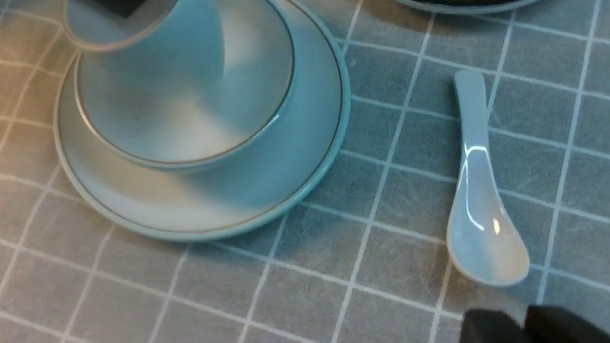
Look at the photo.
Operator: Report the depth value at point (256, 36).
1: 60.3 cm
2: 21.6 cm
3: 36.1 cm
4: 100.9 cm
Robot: 3
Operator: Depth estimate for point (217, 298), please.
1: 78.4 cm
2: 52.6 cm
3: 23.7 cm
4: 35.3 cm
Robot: 4
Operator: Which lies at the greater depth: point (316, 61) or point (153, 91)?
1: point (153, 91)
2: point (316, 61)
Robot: 2
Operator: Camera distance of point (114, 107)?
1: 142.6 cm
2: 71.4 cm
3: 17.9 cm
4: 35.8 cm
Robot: 4
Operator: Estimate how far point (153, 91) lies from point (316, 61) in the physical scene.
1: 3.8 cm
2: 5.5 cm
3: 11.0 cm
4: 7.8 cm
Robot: 3
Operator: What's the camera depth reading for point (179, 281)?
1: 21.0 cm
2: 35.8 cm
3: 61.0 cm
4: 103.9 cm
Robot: 2
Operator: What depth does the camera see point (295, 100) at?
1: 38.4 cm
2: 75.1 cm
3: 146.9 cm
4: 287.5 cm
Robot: 1
